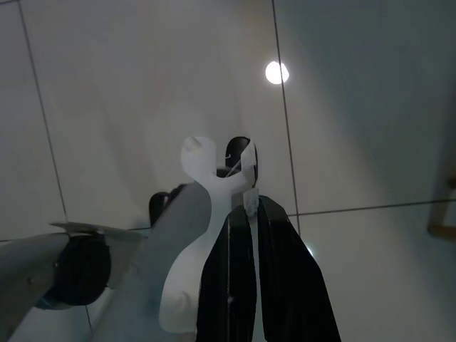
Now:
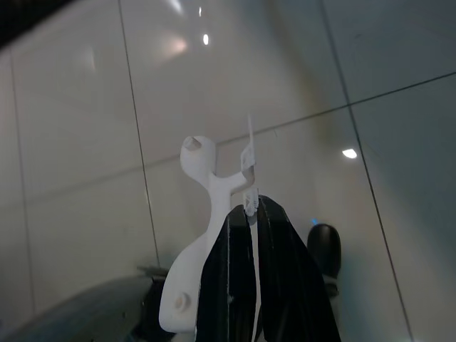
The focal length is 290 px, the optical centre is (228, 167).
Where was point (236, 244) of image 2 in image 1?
on the gripper
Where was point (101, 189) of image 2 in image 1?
out of view
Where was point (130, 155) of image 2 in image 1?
out of view
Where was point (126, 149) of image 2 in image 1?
out of view
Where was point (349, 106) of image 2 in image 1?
out of view
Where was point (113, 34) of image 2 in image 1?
out of view
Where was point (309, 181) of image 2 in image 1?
[228, 14]
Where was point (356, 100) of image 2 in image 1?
out of view
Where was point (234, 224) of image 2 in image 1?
on the gripper
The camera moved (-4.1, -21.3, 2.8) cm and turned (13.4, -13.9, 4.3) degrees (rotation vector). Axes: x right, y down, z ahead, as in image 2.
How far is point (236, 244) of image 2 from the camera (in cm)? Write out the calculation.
Same point in image 1: it moves with the camera, so can't triangulate
Estimated depth ≈ 8.0 cm
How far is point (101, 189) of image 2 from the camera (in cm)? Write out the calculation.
Same point in image 1: out of view, so can't triangulate
Estimated depth ≈ 89.3 cm
